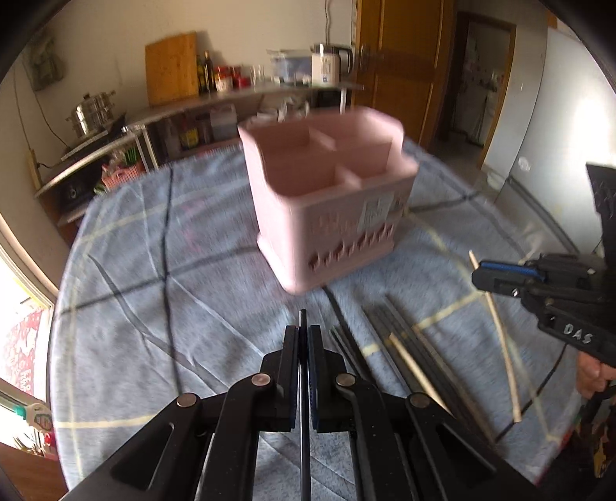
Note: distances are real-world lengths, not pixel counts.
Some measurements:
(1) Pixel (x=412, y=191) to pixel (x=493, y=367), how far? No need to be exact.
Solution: 290 mm
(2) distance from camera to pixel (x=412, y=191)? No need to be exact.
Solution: 363 mm
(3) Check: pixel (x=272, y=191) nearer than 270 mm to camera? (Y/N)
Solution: Y
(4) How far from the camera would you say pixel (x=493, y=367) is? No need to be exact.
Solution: 171 mm
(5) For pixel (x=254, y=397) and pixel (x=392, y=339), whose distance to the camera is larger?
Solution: Pixel (x=392, y=339)
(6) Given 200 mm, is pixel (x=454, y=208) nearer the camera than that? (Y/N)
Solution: N
